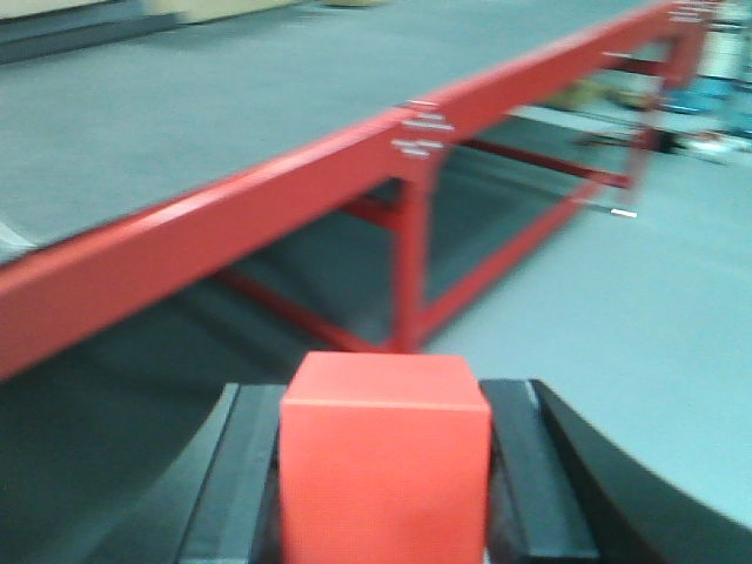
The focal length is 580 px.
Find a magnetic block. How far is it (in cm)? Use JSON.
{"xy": [384, 434], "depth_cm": 9.9}
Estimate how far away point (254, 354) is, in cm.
162.8
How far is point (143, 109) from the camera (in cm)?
96.3
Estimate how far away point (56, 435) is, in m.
1.407
